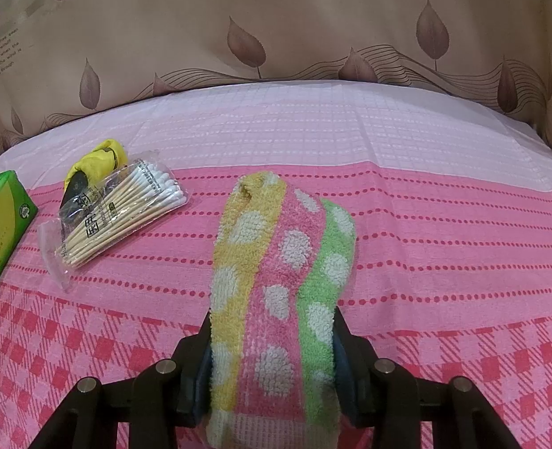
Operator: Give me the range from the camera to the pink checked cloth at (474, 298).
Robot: about 11.8 cm
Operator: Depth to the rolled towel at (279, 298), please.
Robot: about 9.1 cm
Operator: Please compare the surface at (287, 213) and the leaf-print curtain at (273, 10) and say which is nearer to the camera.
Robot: the surface at (287, 213)
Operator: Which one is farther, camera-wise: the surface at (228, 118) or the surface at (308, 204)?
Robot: the surface at (228, 118)
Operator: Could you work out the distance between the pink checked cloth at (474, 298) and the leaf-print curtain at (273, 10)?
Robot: about 35.1 cm
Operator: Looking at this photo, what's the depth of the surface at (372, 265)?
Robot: about 14.0 cm
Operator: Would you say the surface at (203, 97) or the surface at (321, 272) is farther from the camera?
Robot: the surface at (203, 97)
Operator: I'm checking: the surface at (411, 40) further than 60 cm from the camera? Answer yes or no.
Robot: no
